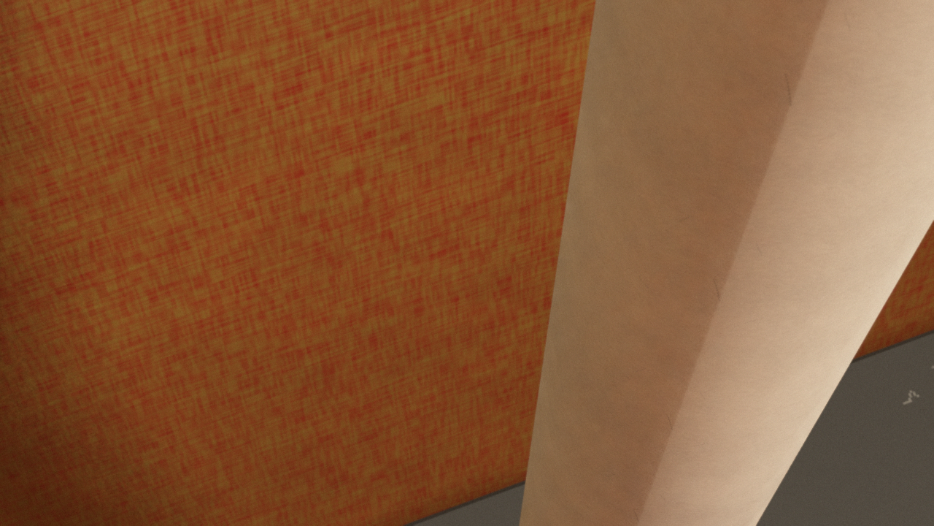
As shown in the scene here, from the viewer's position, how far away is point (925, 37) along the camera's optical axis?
218mm

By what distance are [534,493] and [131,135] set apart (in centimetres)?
40.0

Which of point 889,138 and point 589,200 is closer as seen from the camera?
point 889,138

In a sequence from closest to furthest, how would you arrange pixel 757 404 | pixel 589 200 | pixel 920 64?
pixel 920 64
pixel 589 200
pixel 757 404

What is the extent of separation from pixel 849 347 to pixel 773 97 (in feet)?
0.35

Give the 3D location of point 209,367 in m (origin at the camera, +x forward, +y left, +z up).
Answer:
(1.015, 0.103, -0.041)

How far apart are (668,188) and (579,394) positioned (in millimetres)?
106

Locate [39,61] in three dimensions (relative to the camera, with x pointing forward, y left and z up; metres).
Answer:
(0.783, 0.131, 0.062)

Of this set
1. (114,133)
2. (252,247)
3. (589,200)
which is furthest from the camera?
(252,247)

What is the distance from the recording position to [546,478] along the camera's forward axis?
1.441 feet

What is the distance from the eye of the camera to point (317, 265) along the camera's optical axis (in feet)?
3.19

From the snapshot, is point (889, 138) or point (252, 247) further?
point (252, 247)

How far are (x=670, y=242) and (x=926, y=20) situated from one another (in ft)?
0.25

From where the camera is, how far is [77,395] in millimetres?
993

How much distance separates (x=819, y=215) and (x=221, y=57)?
0.57 m

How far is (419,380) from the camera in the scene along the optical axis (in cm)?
110.3

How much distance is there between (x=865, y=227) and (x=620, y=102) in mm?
30

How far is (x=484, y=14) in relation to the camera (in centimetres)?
85.7

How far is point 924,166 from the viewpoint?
10.11 inches

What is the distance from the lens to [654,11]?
0.24 m

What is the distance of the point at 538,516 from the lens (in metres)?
0.47

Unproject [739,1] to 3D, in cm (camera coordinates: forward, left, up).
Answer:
(22.1, -2.4, 2.3)
